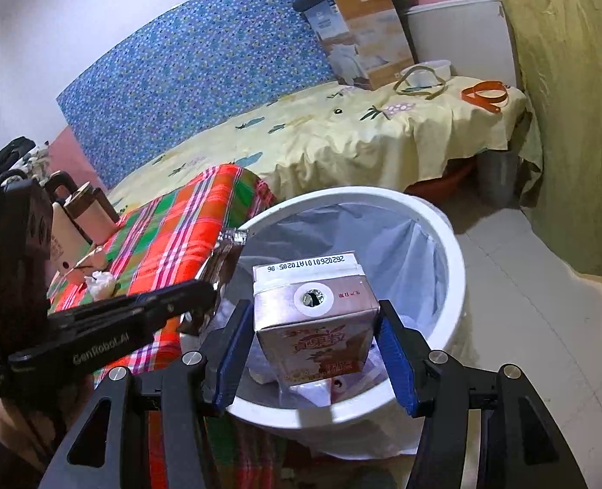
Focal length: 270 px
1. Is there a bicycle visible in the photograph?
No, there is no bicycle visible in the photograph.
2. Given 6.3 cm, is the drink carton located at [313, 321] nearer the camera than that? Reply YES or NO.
NO
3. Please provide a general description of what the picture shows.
A gripper holds a small printed carton over a lined waste bin in a room containing a plaid-covered surface and a bed with a patterned yellow sheet.
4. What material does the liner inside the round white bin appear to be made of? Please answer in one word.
Plastic
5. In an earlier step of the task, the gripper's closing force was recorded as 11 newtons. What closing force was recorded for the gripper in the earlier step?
The recorded closing force was 11 newtons.
